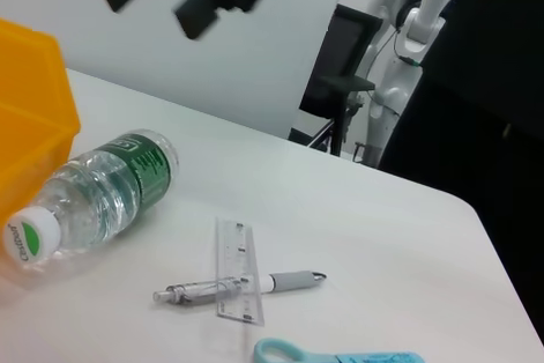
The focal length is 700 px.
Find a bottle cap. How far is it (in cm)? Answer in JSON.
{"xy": [32, 231], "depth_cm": 41.2}
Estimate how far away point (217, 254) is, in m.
0.518
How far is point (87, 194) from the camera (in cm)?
45.3
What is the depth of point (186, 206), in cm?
58.0
